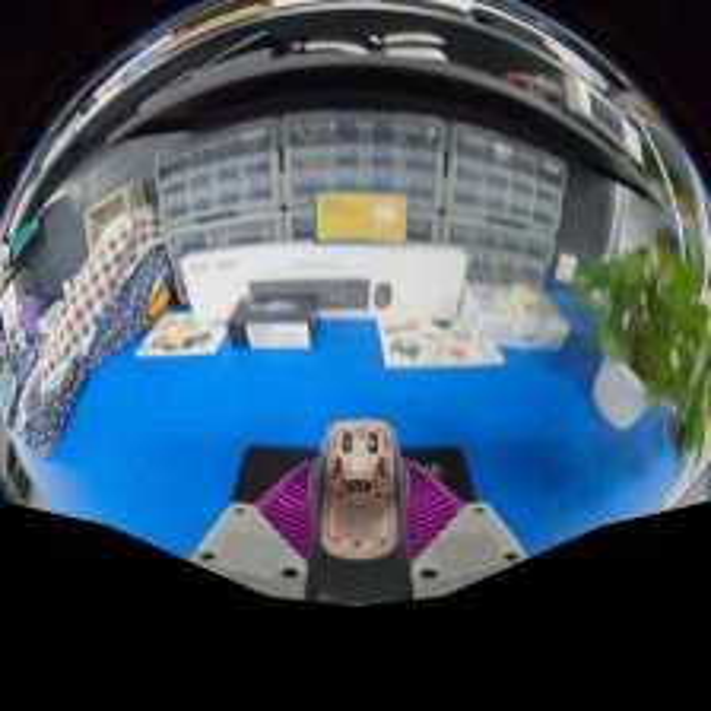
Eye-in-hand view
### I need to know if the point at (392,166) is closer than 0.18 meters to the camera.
No.

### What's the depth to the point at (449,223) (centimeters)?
Estimated at 46.6 centimeters.

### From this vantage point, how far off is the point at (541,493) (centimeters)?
About 24.5 centimeters from the camera.

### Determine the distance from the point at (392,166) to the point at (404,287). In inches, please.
It comes to 8.9 inches.

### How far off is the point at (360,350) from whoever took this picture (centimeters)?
That's 45.5 centimeters.

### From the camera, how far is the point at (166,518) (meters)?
The camera is 0.214 meters from the point at (166,518).

